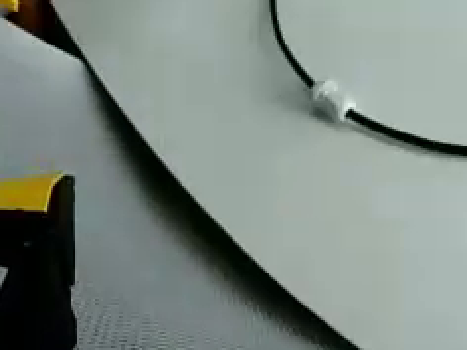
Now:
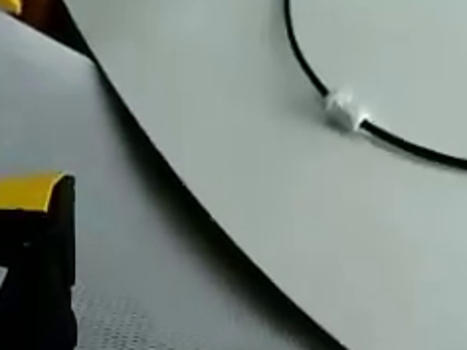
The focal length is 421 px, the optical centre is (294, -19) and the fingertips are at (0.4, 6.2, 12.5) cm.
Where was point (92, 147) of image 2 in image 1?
[86, 147]
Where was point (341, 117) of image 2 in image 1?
[327, 107]
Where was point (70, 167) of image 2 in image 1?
[69, 167]
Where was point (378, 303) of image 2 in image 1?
[371, 289]
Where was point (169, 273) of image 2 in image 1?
[163, 267]
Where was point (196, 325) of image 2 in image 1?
[192, 315]
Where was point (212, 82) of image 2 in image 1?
[201, 78]
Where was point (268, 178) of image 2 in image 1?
[257, 169]
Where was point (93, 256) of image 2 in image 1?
[91, 254]
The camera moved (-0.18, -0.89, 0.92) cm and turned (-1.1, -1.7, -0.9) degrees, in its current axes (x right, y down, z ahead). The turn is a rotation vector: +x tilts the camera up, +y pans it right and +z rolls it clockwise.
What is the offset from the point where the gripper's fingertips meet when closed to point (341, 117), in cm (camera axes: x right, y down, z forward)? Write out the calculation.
In image 1: (327, 107)
Lens distortion: small
Without the rotation = (327, 107) rotated by (1.1, 1.7, 0.9) degrees = (337, 99)
Disparity in y = 99 - 117 = -18 px
Pixels from centre = 99 - (-19) = 118 px
Depth = (focal length * move down - pixels from centre * move ahead) / disparity = (421 * (-0.89) - 118 * 0.92) / (-18) = (-374.69 - 108.56) / (-18) = -483.25 / (-18) = 26.8 cm
Right of the camera ≈ 3.1 cm
Down from the camera ≈ 9.1 cm
Offset = (right, down, depth) - fingertips = (3.1, 9.1, 26.8) - (0.4, 6.2, 12.5) = (2.7, 2.9, 14.3) cm
Between the fingers? no
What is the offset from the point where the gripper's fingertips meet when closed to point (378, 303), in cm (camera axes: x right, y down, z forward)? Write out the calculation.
In image 1: (371, 289)
Lens distortion: too large to triangulate
Estimated depth ≈ 17.2 cm
Right of the camera ≈ 4.5 cm
Down from the camera ≈ 17.2 cm
Offset = (right, down, depth) - fingertips = (4.5, 17.2, 17.2) - (0.4, 6.2, 12.5) = (4.1, 11.0, 4.7) cm
Between the fingers? no
